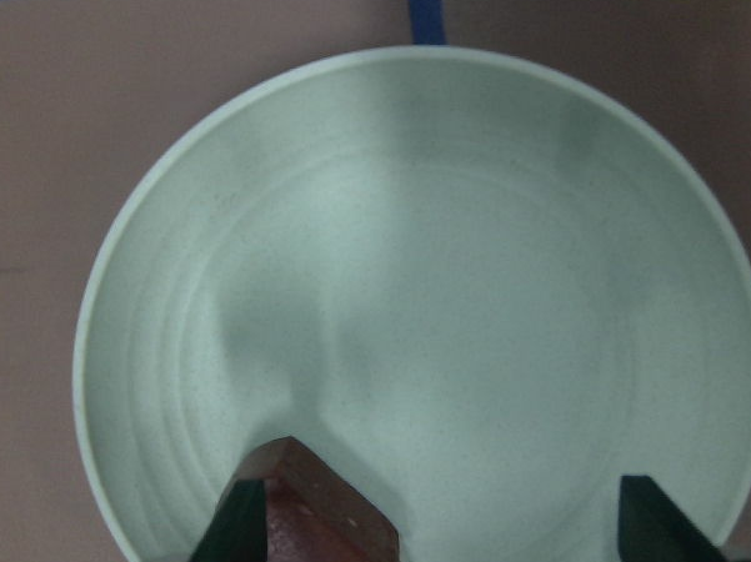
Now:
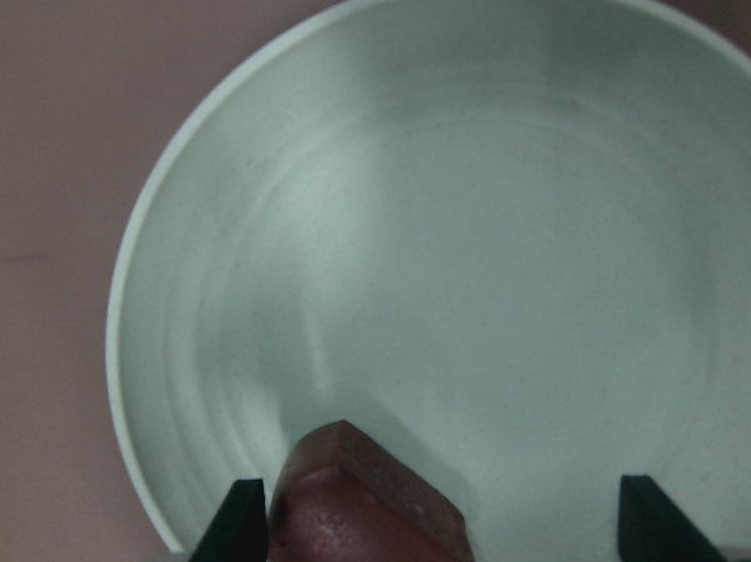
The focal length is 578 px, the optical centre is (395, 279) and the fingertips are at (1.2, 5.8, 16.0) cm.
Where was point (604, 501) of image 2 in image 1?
[530, 524]
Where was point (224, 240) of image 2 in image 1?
[190, 265]
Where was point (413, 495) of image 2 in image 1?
[348, 509]
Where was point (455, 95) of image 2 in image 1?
[407, 147]
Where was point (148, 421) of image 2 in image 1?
[108, 429]
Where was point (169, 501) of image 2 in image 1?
[123, 504]
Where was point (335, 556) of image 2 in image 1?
[270, 561]
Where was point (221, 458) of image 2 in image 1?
[175, 466]
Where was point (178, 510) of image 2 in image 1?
[130, 512]
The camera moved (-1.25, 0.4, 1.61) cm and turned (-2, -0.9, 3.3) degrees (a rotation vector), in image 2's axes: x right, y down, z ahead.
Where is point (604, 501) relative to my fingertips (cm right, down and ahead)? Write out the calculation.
Match in image 1: (530, 524)
Lens distortion: small
Without the rotation = (530, 524) rotated by (2, 0.9, -3.3) degrees = (551, 493)
Disparity in x = 551 − 604 = -53 px
Pixels from centre = 551 − 395 = 156 px
Depth = (focal length × move right − pixels from centre × move ahead) / disparity = (578 × (-1.25) − 156 × 1.61) / (-53) = (-722.5 − 251.16) / (-53) = -973.66 / (-53) = 18.4 cm
Right of the camera = (x − centre x) × depth / focal length = (604 − 395) × 18.4 / 578 = 6.7 cm
Down from the camera = (y − centre y) × depth / focal length = (501 − 279) × 18.4 / 578 = 7.1 cm
Offset = (right, down, depth) − fingertips = (6.7, 7.1, 18.4) − (1.2, 5.8, 16.0) = (5.5, 1.3, 2.4) cm
Between the fingers? no
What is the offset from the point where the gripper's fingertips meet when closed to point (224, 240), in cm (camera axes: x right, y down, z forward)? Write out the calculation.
Match in image 1: (190, 265)
Lens distortion: small
Without the rotation = (190, 265) rotated by (2, 0.9, -3.3) degrees = (199, 256)
Disparity in x = 199 − 224 = -25 px
Pixels from centre = 199 − 395 = -196 px
Depth = (focal length × move right − pixels from centre × move ahead) / disparity = (578 × (-1.25) − (-196) × 1.61) / (-25) = (-722.5 − (-315.56)) / (-25) = -406.94 / (-25) = 16.3 cm
Right of the camera = (x − centre x) × depth / focal length = (224 − 395) × 16.3 / 578 = -4.8 cm
Down from the camera = (y − centre y) × depth / focal length = (240 − 279) × 16.3 / 578 = -1.1 cm
Offset = (right, down, depth) − fingertips = (-4.8, -1.1, 16.3) − (1.2, 5.8, 16.0) = (-6.0, -6.9, 0.3) cm
Between the fingers? no
